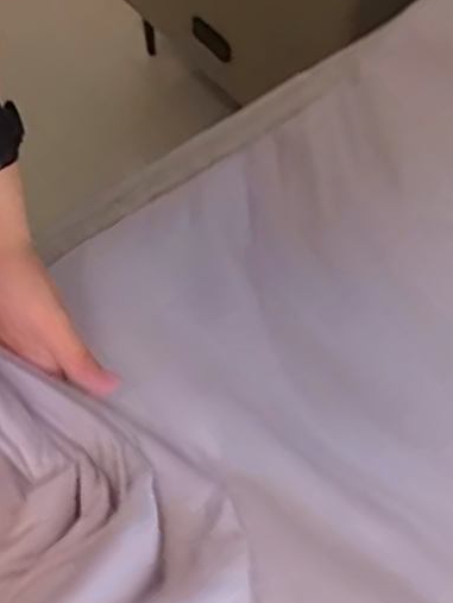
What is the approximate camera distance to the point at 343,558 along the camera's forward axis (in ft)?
1.64

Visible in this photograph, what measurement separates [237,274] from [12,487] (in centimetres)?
19.5

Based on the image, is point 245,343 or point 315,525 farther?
point 245,343

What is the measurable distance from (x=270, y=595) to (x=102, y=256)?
245 millimetres

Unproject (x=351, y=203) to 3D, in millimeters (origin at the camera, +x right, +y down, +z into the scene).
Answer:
(79, -62, 574)

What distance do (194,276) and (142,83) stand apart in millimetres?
990

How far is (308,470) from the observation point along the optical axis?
52.0cm

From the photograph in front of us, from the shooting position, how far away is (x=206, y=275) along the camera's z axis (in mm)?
596

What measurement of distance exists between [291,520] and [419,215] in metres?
0.19

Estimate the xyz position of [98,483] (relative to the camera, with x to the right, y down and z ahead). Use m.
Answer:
(-0.070, 0.099, 0.498)

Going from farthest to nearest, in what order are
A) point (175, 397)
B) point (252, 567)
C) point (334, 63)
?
point (334, 63) → point (175, 397) → point (252, 567)

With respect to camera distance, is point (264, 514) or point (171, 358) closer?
point (264, 514)

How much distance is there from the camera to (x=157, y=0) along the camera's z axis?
1.26 m

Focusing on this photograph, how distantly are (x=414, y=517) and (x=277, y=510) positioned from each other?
7.4 cm

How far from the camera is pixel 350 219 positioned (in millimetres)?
569

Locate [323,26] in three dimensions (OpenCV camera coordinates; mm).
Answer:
(104, -293, 957)

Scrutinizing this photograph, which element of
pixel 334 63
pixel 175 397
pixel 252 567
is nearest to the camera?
pixel 252 567

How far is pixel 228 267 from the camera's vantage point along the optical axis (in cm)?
59.5

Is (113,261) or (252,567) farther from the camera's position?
(113,261)

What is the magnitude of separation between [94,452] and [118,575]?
7.0 centimetres

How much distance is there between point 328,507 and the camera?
1.680ft

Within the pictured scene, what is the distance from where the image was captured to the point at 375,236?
1.808 feet

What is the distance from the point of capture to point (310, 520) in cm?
50.9
